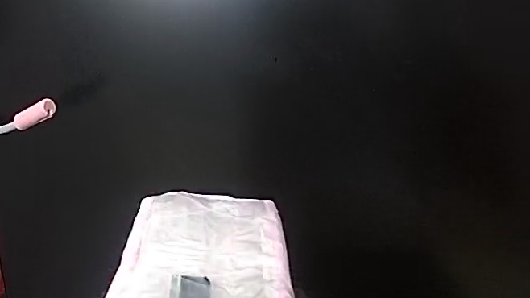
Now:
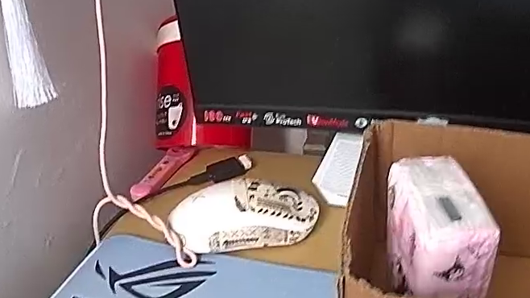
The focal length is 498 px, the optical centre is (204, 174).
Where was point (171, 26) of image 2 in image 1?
hidden
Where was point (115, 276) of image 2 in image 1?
out of view
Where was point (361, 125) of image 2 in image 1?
out of view
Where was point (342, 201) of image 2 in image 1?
out of view
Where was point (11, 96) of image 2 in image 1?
out of view
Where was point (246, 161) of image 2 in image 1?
out of view
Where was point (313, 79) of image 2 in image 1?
out of view
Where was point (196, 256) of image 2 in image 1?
out of view
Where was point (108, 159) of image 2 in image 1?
out of view
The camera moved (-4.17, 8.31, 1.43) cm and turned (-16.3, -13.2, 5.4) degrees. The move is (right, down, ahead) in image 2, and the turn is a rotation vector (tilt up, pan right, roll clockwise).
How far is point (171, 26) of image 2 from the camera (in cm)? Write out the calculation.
Match in image 1: hidden, so can't triangulate
Depth ≈ 50.2 cm
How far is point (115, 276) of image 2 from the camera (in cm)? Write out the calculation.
Match in image 1: out of view, so can't triangulate
Depth ≈ 37.0 cm
